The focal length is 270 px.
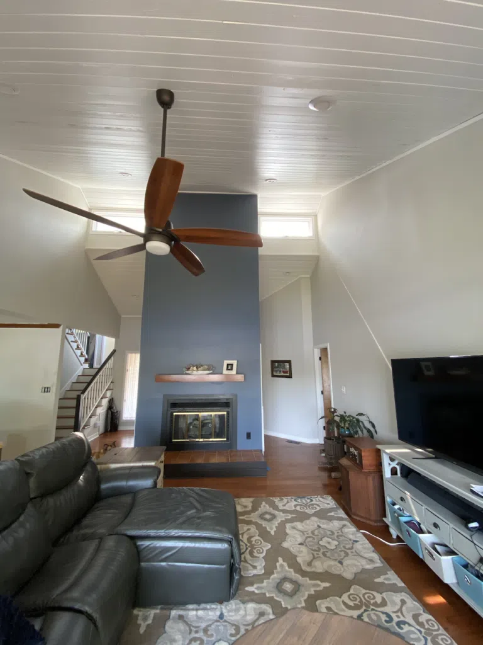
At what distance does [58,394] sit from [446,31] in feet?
20.1

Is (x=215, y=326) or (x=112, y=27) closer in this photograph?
(x=112, y=27)

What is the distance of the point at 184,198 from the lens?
4969 mm

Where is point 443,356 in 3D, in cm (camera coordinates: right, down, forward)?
(181, 30, 246)

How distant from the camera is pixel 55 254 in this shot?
4.23 meters

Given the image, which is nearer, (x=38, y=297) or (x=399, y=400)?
(x=399, y=400)

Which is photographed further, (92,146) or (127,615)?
(92,146)

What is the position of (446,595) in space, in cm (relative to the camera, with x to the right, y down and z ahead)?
(134, 178, 179)

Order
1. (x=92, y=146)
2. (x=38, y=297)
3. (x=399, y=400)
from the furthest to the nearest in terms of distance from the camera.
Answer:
1. (x=38, y=297)
2. (x=92, y=146)
3. (x=399, y=400)

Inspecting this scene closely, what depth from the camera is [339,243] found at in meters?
4.39

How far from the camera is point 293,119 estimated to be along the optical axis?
2836mm

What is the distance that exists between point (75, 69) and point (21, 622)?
3.35 metres

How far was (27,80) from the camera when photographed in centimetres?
232

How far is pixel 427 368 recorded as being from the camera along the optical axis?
7.59 feet

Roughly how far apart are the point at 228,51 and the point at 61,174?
129 inches

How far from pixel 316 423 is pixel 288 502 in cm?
262

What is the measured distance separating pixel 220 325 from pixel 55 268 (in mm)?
2731

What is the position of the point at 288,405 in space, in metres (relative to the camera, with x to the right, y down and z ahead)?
(1.02, 1.80, 5.92)

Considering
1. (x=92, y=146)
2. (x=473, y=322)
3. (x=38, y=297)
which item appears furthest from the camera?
(x=38, y=297)

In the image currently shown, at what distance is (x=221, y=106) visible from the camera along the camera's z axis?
262 centimetres

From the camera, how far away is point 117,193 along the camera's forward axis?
15.8 ft

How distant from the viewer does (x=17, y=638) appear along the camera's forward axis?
89 centimetres

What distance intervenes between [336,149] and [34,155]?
3731 mm
